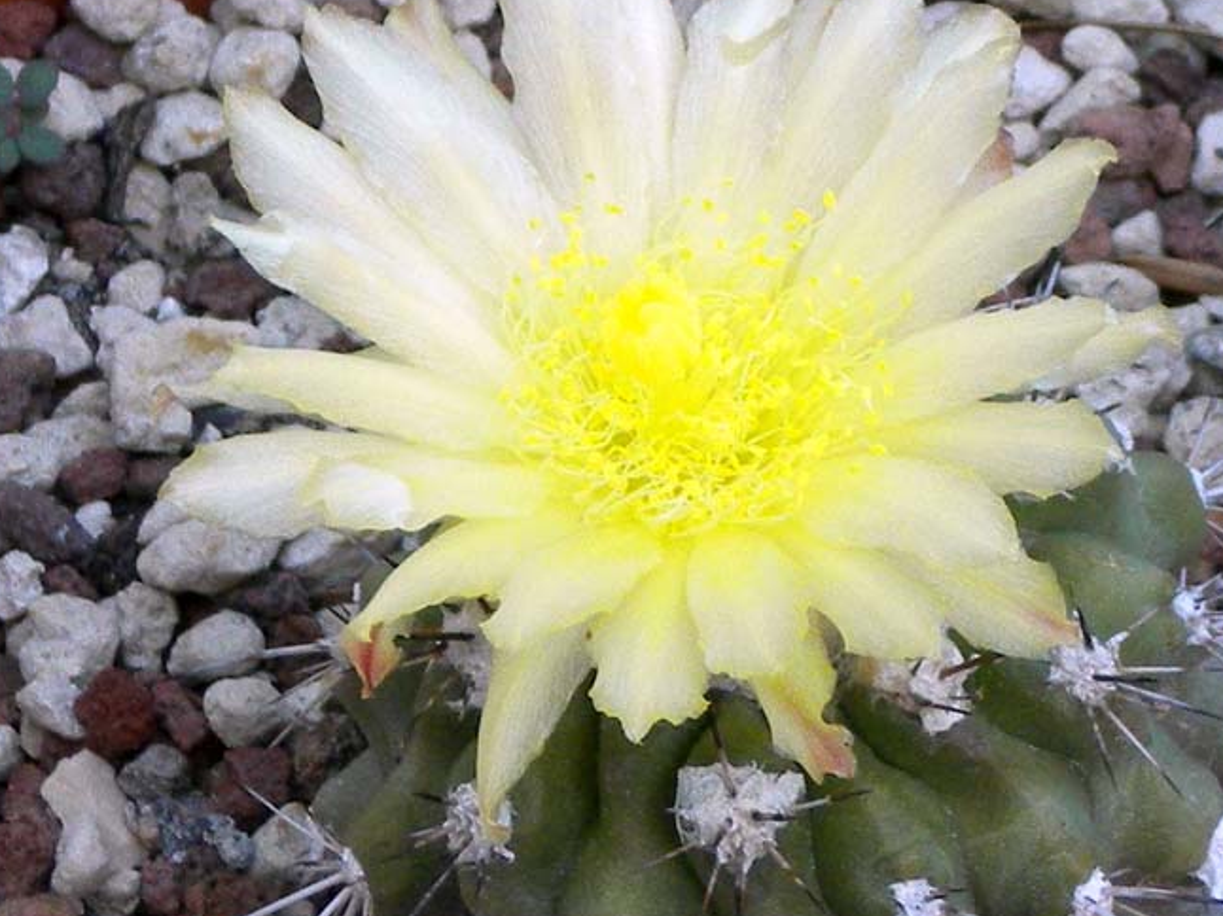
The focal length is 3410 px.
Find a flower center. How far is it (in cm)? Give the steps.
Location: (690, 375)
Endpoints: (504, 394), (875, 371)
Span in the image = sqrt((875 - 504)^2 + (394 - 371)^2) = 372 px
Physical span ≈ 2.4 cm
Distance from the camera = focal length * physical span / span in the image = 3410 * 2.4 / 372 = 22.0 cm
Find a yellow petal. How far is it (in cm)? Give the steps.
Location: (358, 396)
Endpoints: (211, 377), (502, 422)
Span in the image = sqrt((502 - 211)^2 + (422 - 377)^2) = 294 px
Physical span ≈ 1.8 cm
Distance from the camera = focal length * physical span / span in the image = 3410 * 1.8 / 294 = 20.9 cm
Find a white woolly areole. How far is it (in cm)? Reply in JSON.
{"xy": [735, 810], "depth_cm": 20.9}
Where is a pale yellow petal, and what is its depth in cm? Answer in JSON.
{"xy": [576, 78], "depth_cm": 22.1}
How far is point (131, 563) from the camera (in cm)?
28.5
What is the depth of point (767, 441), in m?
0.22
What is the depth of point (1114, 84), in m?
0.32
